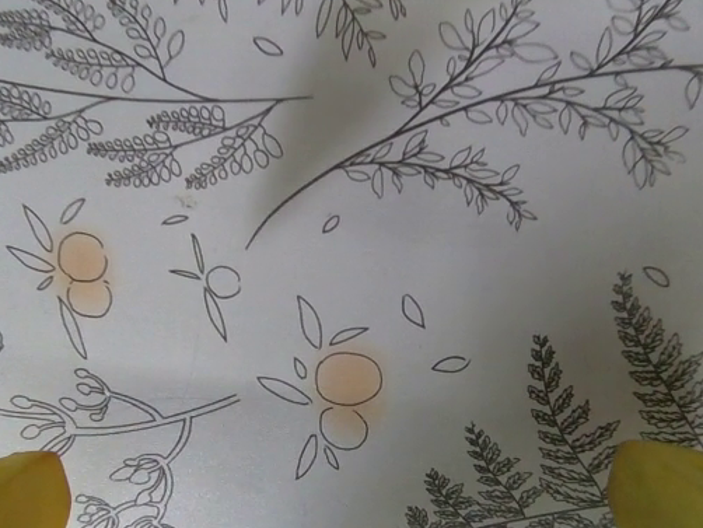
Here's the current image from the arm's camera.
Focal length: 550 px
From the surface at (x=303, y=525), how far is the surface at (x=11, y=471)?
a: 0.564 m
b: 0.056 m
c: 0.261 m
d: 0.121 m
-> b
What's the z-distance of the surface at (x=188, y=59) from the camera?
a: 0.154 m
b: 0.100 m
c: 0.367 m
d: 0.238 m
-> b
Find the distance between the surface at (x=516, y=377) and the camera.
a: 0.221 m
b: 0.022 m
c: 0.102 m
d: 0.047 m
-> c
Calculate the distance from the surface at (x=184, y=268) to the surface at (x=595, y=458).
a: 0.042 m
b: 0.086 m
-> b
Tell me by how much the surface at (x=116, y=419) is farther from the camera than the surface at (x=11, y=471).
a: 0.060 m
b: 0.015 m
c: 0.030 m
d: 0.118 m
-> c
